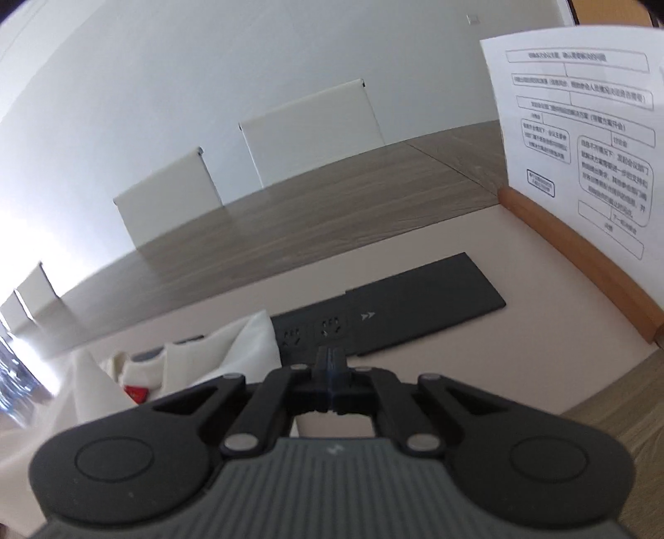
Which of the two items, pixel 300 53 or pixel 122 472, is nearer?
pixel 122 472

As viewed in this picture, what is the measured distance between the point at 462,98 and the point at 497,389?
2.042 m

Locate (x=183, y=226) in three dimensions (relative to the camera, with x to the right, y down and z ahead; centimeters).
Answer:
(-45.0, -17.6, 85.6)

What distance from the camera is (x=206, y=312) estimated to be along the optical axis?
416mm

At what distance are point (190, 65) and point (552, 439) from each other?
2.212 m

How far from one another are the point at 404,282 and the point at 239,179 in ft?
6.216

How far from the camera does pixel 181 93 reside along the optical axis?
1.557 meters

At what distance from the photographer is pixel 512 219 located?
297 mm

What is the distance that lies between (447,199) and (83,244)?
9.802 ft

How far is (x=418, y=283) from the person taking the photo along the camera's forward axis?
0.282 meters

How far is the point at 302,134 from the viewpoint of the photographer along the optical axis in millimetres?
754

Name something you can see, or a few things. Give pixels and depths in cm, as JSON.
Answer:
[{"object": "wooden holder", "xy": [580, 256], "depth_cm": 20.7}, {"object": "printed paper sheet", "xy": [580, 137], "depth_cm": 17.9}, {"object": "flat black socket panel", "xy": [394, 306], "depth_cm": 27.2}]

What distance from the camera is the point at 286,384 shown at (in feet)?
0.281

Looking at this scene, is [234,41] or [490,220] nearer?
[490,220]

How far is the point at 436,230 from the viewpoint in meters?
0.340

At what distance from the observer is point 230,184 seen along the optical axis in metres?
1.936

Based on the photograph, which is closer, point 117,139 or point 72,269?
point 117,139

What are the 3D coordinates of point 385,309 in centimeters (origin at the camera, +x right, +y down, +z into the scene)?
(4.7, 2.2, 27.4)
